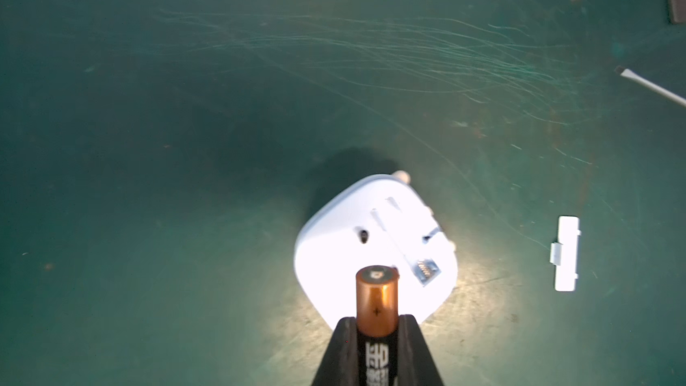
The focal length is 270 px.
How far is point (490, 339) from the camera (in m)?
0.216
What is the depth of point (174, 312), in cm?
19.1
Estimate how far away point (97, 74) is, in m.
0.184
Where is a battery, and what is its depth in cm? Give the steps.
Position in the image: (377, 279)
Edge pixels: (356, 326), (397, 326)
Size in pixels = 397 - 356 = 41 px
Physical size ≈ 1.3 cm
Distance = focal length · physical size / size in pixels = 270 · 1.3 / 41 = 8.6 cm
